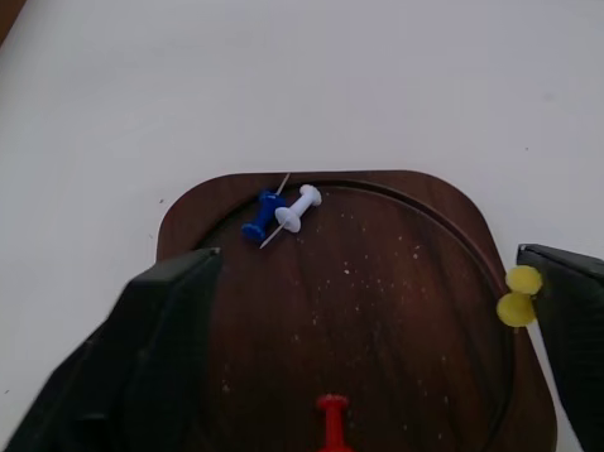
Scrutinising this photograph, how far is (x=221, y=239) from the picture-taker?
0.474 ft

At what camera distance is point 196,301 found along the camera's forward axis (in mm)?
84

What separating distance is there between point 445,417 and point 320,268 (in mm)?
51

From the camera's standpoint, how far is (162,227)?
14.1cm

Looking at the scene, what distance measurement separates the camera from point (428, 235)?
15.3 centimetres

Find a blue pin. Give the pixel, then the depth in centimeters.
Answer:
[264, 214], 14.8 centimeters

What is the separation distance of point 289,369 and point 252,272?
2.9cm

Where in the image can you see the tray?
(356, 331)

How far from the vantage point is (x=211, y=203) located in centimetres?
14.8

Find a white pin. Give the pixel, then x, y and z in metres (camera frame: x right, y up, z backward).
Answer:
(297,207), at (-0.001, 0.005, -0.150)

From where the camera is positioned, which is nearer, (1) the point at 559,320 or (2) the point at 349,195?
(1) the point at 559,320

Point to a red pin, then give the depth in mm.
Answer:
(332,447), 113 mm

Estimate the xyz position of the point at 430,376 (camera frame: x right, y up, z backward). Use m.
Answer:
(0.033, -0.039, -0.128)

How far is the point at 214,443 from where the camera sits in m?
0.113

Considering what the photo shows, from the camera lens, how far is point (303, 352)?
129mm

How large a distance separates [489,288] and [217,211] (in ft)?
0.275

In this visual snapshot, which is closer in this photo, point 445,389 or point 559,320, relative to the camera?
point 559,320

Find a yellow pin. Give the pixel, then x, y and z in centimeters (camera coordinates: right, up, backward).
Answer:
(518, 296), at (4.5, -1.4, -10.0)

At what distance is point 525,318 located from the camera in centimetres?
10.3

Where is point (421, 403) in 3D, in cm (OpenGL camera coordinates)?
(3.0, -4.5, -12.4)

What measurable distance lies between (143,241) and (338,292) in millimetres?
57
